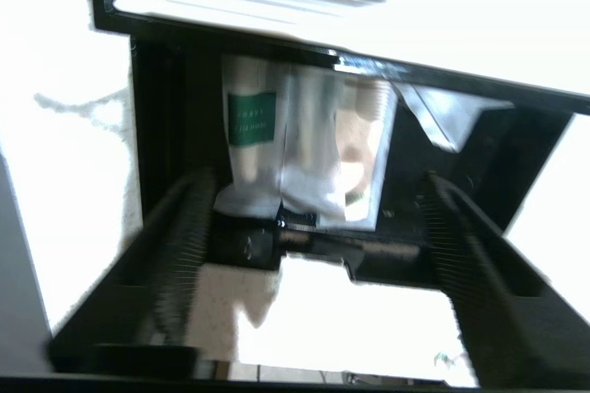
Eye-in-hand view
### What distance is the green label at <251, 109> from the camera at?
18.6 centimeters

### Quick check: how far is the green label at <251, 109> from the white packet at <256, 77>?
1.6 centimeters

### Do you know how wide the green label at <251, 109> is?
2.5 centimeters

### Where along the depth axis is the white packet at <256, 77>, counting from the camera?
17.9 centimeters

